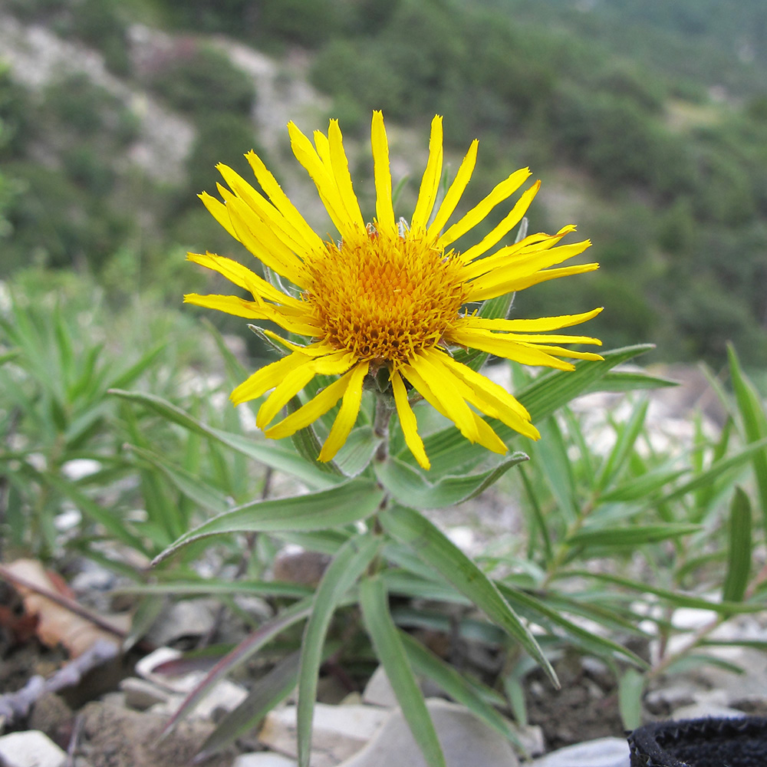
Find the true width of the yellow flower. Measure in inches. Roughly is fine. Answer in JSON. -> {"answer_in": 2}
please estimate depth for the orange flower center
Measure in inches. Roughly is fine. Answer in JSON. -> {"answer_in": 4}
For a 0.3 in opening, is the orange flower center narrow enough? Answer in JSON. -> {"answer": false}
